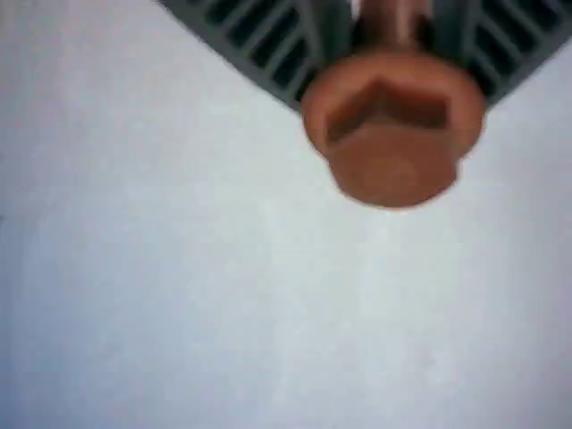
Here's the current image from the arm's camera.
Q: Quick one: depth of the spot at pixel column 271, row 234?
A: Roughly 191 millimetres.
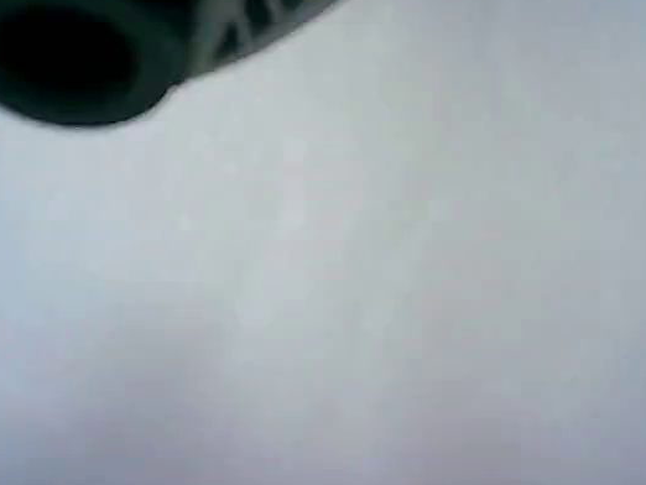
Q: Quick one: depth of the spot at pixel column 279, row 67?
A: Roughly 172 millimetres.
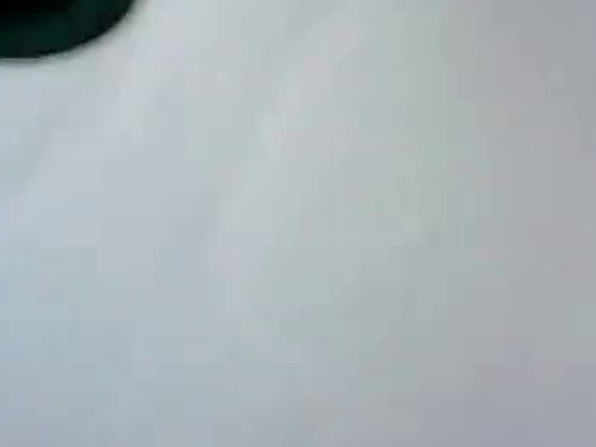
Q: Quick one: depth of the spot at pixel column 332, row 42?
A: Roughly 200 millimetres.
